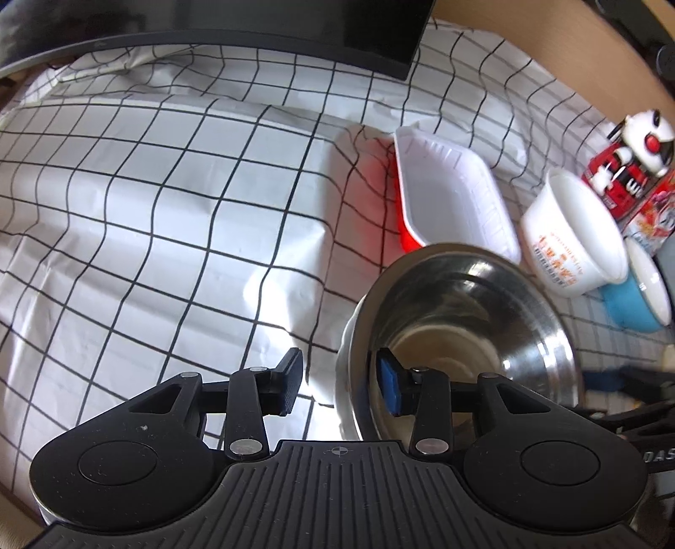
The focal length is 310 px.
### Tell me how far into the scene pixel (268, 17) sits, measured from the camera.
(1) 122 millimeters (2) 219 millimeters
2

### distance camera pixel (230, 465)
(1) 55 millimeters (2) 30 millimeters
1

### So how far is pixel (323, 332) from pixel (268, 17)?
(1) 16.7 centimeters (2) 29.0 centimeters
2

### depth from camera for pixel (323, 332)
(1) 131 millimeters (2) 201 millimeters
2

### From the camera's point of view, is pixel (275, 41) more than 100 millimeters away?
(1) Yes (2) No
1

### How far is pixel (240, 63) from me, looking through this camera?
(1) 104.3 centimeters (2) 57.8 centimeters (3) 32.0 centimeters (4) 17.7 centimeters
3

